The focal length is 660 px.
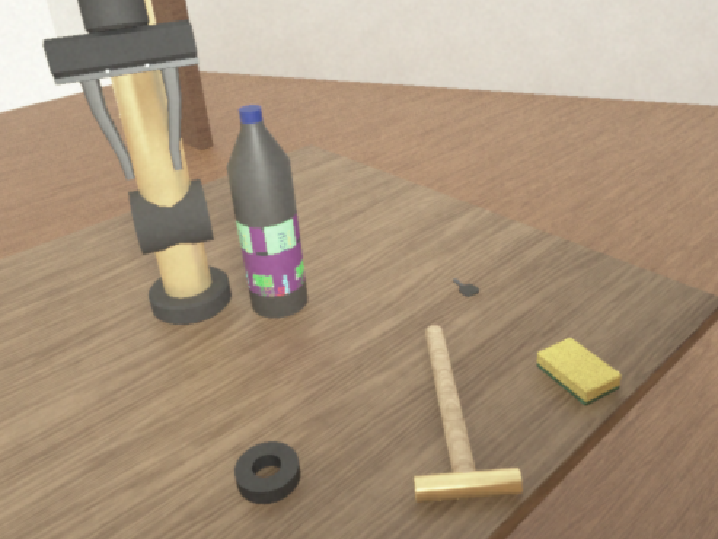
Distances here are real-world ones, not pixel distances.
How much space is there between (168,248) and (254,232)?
0.440 feet

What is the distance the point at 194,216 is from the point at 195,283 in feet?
0.380

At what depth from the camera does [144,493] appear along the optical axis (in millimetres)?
735

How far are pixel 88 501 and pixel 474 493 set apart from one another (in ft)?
1.366

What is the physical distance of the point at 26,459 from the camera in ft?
2.593

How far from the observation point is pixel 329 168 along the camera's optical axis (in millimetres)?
1465

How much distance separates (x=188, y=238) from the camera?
94.2 centimetres

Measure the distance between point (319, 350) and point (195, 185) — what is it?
29.3 centimetres

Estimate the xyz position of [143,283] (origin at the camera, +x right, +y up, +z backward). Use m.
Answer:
(-0.359, -0.023, -1.106)

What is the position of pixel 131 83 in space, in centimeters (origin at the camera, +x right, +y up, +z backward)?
(-29.0, 23.7, -83.8)

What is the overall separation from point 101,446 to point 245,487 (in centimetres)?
20.9

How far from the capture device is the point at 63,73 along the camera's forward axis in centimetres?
56.7

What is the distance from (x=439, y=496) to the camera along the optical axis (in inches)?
26.89

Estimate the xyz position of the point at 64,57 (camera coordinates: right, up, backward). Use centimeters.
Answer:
(-25.2, 18.2, -56.3)

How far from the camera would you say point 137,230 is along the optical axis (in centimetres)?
91.1

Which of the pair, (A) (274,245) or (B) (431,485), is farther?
(A) (274,245)

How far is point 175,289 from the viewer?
99.0 centimetres

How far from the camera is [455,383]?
0.820 meters

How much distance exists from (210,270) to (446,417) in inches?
18.86
